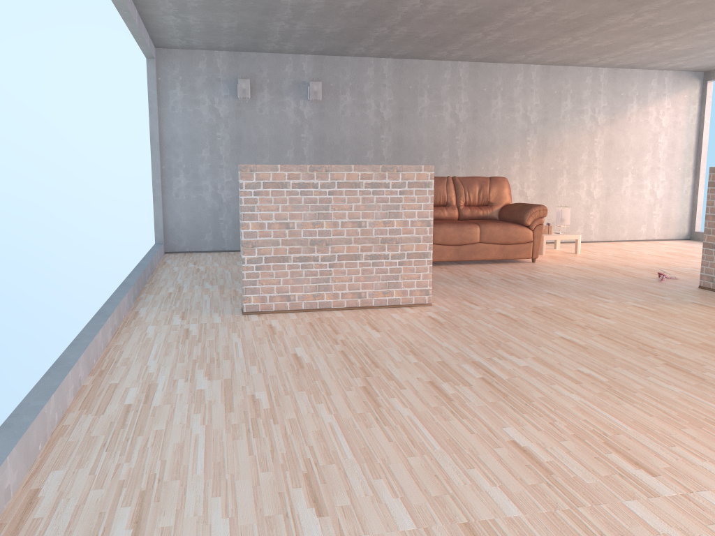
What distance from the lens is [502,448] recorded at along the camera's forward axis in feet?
7.46

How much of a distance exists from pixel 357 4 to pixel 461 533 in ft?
15.9

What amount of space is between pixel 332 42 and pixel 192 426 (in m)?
5.59

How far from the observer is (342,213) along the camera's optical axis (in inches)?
176

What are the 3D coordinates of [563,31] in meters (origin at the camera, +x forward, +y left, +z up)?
(6.50, -2.16, 2.48)

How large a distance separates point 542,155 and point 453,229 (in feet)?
9.12

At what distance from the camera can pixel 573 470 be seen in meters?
2.10

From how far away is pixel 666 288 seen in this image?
5440 millimetres

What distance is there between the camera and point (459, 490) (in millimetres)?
1968

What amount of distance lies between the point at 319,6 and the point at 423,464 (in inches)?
180

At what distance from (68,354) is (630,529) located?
250 centimetres

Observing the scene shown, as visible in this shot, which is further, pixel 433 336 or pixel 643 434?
pixel 433 336

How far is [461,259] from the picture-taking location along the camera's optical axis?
267 inches

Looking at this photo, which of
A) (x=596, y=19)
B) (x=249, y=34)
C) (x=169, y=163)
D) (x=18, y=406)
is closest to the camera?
(x=18, y=406)

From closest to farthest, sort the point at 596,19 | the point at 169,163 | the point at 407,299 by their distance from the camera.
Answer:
the point at 407,299
the point at 596,19
the point at 169,163

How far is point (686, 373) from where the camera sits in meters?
3.13

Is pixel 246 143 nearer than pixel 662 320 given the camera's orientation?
No

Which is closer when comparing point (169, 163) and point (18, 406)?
point (18, 406)

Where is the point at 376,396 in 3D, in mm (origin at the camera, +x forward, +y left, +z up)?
(2806, -87, -581)

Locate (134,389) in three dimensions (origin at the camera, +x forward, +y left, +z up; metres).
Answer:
(2.89, 1.04, -0.57)

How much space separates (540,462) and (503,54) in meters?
6.64

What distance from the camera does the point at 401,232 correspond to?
458cm

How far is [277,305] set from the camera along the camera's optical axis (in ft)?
14.6
